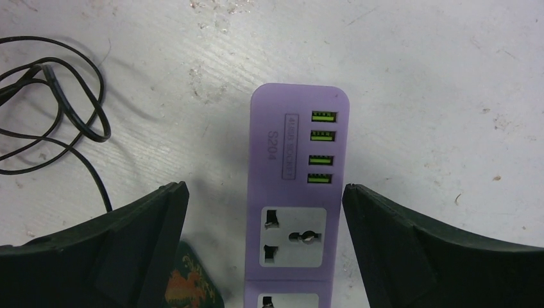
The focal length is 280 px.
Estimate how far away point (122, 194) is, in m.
0.166
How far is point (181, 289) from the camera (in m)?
0.138
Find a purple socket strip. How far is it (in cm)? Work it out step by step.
Pixel: (292, 192)
Endpoints: (247, 195), (341, 198)
Apparent span = √((341 − 247)² + (198 − 195)²) = 94 px
True span ≈ 4.9 cm
Distance = focal length × true span ÷ apparent span = 280 × 4.9 ÷ 94 = 14.6 cm
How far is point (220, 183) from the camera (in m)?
0.169
